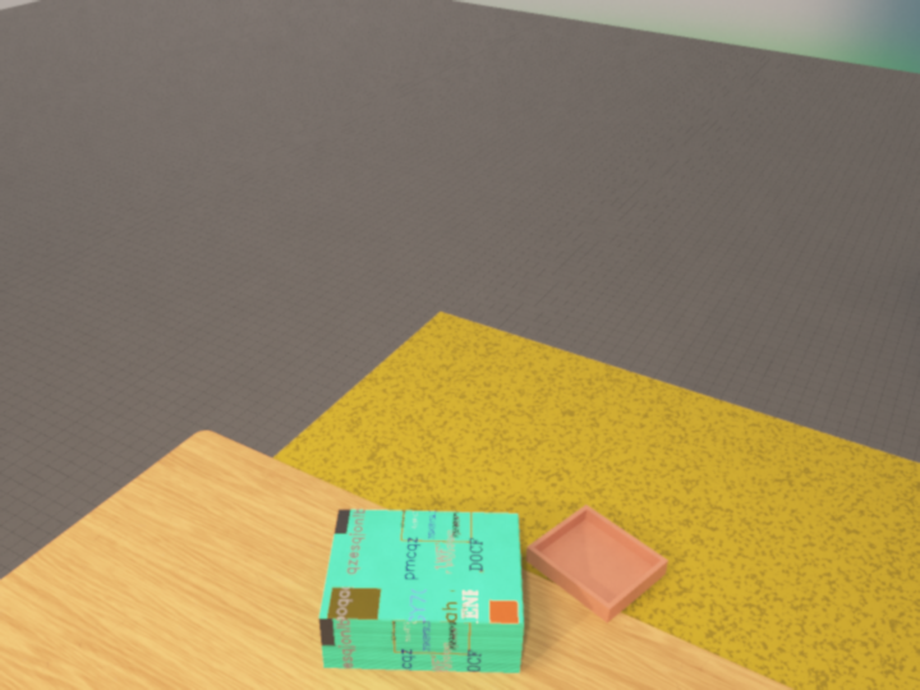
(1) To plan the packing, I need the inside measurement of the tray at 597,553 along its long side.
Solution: 7.1 cm
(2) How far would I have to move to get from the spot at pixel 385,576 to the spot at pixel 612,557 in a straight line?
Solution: 18.3 cm
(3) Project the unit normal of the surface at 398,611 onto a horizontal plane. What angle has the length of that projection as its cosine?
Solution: 90 deg
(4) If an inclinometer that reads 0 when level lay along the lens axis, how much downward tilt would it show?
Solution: 34 deg
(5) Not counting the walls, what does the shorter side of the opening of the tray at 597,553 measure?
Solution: 6.0 cm
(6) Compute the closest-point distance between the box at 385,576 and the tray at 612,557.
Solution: 0.9 cm
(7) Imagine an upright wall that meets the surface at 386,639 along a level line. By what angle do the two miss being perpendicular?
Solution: 90 deg
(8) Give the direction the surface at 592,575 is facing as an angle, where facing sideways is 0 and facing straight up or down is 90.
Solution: 90 deg
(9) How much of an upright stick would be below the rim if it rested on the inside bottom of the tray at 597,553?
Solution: 1.1 cm
